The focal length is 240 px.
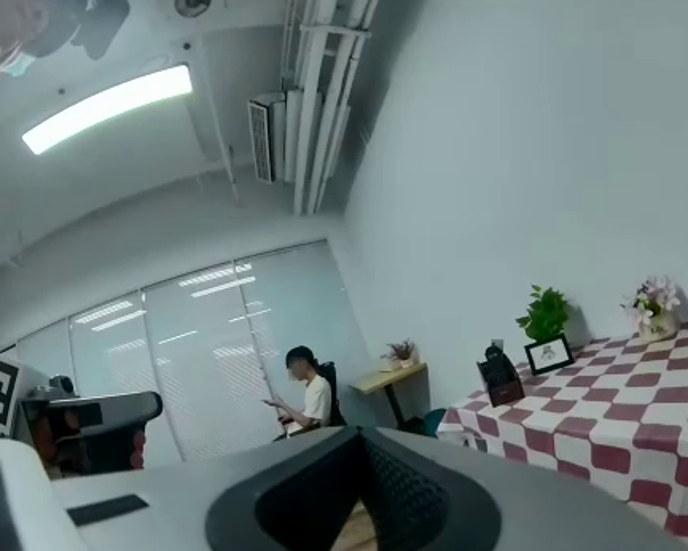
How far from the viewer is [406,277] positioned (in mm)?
1909

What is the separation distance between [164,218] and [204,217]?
1.630 ft

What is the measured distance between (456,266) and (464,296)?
188mm

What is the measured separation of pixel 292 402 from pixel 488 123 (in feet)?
8.371

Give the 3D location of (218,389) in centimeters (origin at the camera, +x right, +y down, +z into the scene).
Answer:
(-123.3, 106.7, 204.2)

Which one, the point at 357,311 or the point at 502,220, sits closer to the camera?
the point at 502,220

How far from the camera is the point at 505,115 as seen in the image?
0.841 m

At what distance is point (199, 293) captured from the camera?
7.642ft

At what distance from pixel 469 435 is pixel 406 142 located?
5.522ft

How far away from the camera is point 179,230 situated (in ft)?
8.164

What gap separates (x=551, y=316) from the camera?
70.0 centimetres

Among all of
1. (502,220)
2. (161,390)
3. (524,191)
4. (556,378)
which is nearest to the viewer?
(556,378)

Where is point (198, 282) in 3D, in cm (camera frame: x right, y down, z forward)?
(-153.5, 4.1, 236.3)

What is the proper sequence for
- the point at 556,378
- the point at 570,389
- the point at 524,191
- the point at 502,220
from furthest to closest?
the point at 502,220 → the point at 524,191 → the point at 556,378 → the point at 570,389

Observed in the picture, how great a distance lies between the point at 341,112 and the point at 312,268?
60.77 inches

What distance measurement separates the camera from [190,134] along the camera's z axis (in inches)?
81.62

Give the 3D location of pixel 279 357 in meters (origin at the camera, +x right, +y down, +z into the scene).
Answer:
(-0.649, 0.801, 2.267)

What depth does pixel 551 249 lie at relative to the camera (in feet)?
2.608

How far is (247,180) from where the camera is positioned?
286.4cm

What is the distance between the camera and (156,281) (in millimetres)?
2247

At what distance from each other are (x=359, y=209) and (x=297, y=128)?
3.193 ft

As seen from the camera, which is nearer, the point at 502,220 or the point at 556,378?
the point at 556,378
